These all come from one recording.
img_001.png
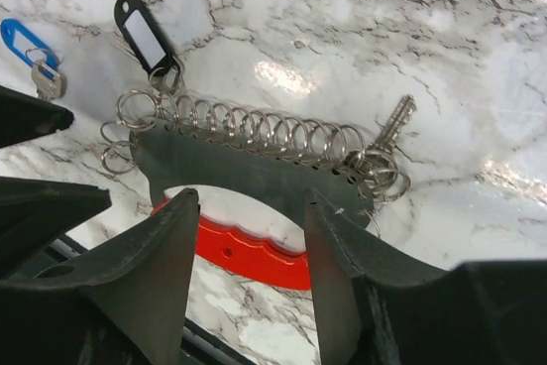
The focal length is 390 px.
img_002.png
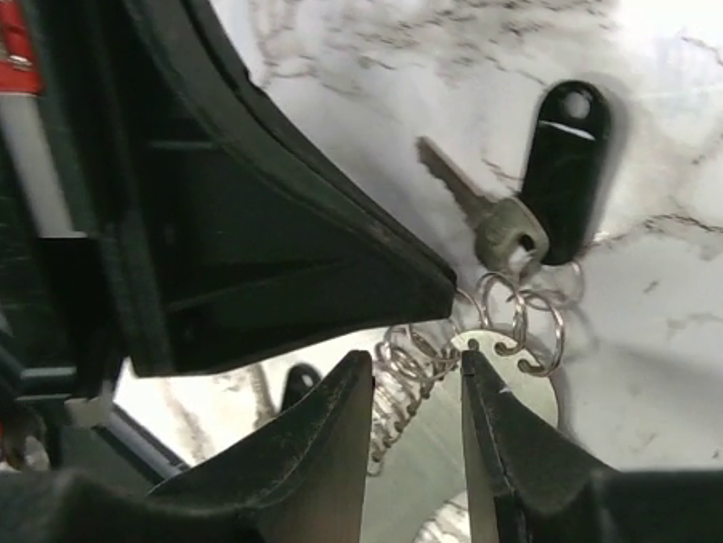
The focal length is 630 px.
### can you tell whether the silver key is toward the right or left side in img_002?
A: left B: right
B

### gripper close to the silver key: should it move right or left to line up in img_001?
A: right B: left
B

